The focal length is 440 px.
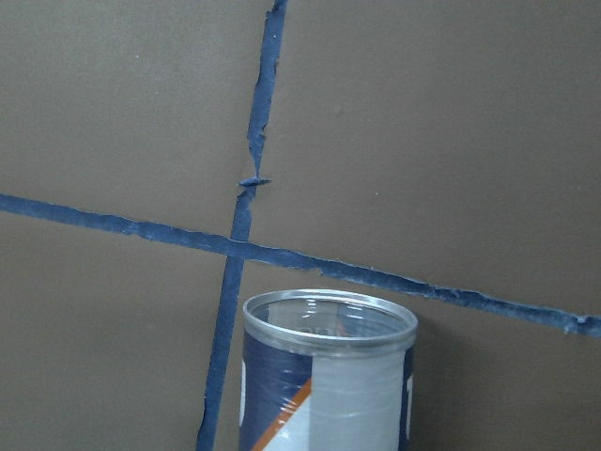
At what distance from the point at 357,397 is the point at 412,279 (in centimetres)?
7.9

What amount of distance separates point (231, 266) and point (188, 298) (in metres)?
0.031

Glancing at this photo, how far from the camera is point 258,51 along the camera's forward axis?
229mm

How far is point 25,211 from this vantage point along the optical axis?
0.258 m

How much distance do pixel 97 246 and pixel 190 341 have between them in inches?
3.02

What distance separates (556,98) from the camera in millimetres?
206

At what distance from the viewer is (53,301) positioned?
0.848ft

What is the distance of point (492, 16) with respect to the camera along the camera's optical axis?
20.9 cm

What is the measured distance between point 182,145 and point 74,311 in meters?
0.118

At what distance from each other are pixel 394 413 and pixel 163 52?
0.700 feet

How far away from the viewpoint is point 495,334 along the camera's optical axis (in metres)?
0.216

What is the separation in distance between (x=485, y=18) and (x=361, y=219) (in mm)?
113

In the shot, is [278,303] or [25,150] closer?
[278,303]

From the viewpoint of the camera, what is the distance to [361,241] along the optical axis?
0.225m

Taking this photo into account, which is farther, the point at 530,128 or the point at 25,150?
the point at 25,150

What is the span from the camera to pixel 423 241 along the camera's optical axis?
220 millimetres

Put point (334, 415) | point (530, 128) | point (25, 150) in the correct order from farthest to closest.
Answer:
point (25, 150) > point (530, 128) > point (334, 415)

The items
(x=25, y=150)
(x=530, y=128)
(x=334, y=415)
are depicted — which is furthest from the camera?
(x=25, y=150)

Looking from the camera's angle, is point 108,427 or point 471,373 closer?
point 471,373

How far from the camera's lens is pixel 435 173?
21.7 centimetres

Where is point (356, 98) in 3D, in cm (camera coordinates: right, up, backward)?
(2.8, 6.6, -22.2)

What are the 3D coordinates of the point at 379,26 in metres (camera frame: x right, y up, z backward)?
(0.039, 0.100, -0.218)

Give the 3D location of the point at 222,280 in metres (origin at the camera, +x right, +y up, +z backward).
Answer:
(-0.043, -0.029, -0.240)
